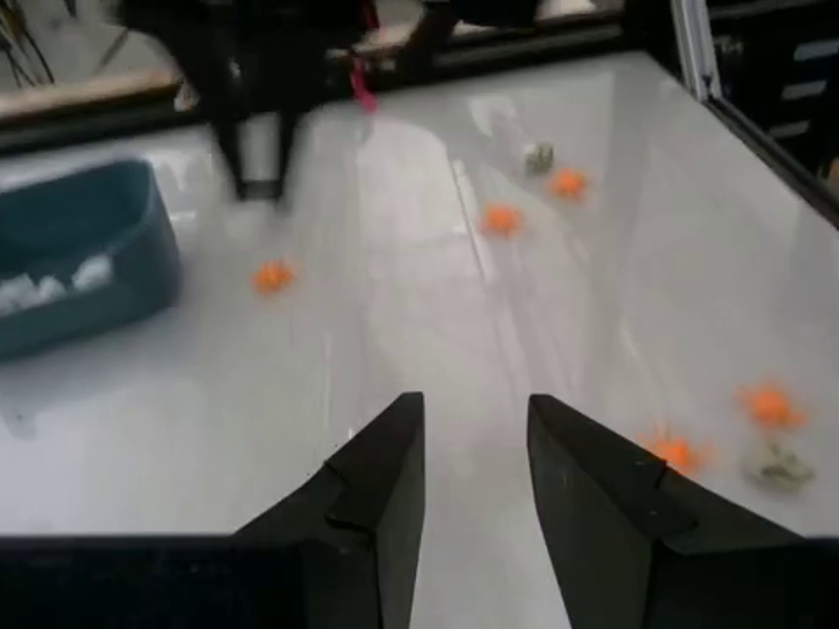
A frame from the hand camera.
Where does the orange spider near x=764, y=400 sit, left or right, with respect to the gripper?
right
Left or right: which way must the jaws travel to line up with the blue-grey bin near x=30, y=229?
left
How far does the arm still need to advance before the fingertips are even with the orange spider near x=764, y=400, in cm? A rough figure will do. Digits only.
13
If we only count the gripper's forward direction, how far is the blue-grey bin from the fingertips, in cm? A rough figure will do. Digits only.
28
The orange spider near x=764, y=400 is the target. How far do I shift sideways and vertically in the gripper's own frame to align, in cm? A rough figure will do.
right 14 and down 7
